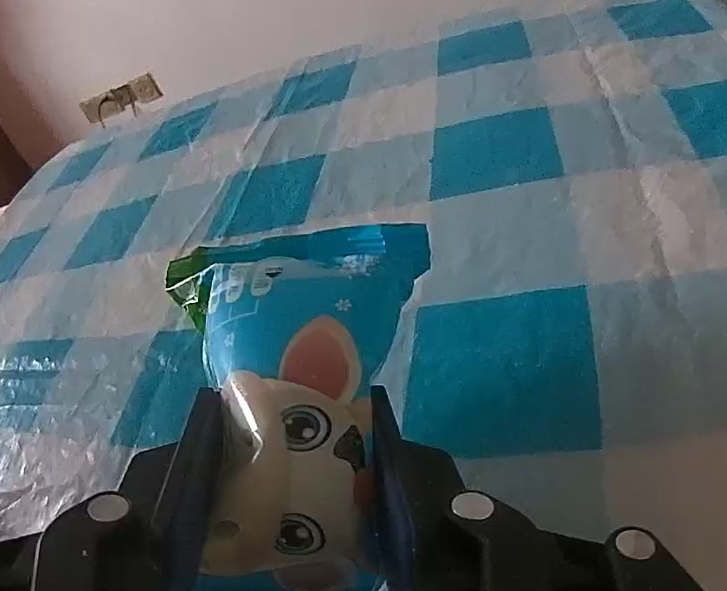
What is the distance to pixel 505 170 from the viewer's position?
215 millimetres

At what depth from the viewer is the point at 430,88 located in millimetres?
282

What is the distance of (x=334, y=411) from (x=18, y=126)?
223.4 centimetres

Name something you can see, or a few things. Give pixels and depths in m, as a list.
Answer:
- blue bag (304,320): 0.113 m

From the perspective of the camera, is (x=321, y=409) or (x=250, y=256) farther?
(x=250, y=256)

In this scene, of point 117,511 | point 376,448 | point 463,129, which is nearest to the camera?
point 117,511

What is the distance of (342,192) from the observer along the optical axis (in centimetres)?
24.5

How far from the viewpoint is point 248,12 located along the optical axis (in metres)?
1.302

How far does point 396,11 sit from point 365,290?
4.359 ft

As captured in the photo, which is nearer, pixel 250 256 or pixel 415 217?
pixel 250 256

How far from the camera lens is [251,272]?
12.5 cm

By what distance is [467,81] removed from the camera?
27.4 cm

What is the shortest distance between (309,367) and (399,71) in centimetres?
25.6

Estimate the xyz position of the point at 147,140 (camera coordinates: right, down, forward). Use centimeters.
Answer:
(-16.7, -12.1, 38.9)

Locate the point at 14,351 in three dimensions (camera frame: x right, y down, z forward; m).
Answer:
(-0.193, 0.034, 0.258)

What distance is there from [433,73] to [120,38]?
1.509 meters

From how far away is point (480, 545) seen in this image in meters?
0.071

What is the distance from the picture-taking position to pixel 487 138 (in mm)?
234
